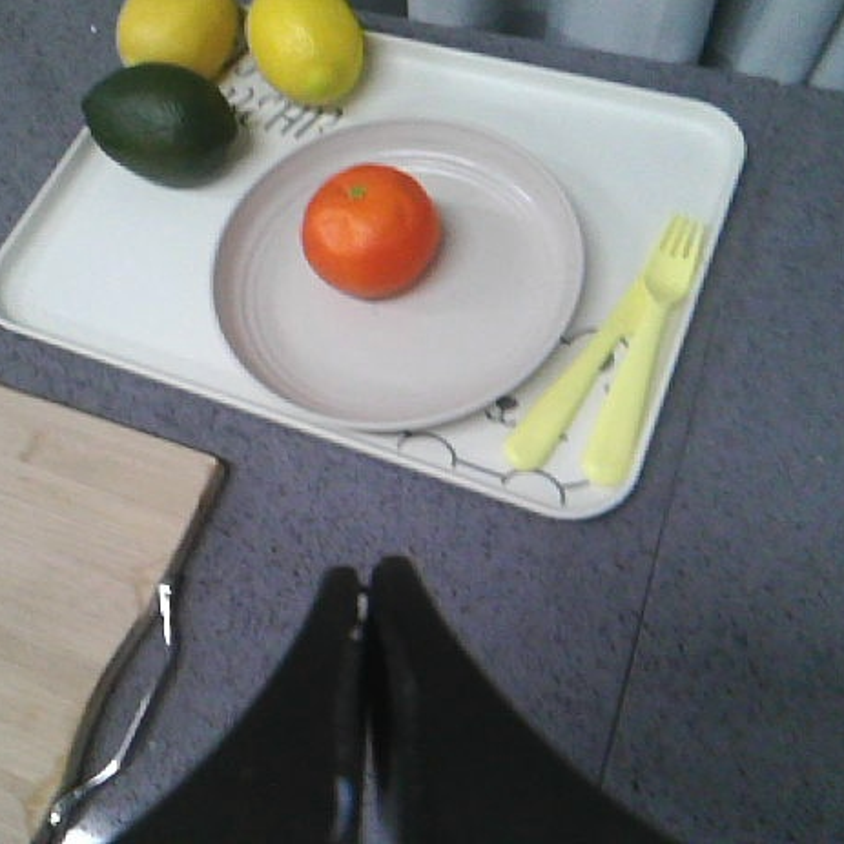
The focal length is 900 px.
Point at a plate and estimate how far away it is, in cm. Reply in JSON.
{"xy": [418, 360], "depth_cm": 47.1}
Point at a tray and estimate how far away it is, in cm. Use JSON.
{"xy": [102, 274], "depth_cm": 51.9}
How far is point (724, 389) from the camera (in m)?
0.449
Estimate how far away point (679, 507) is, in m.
0.426
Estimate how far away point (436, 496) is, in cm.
44.1
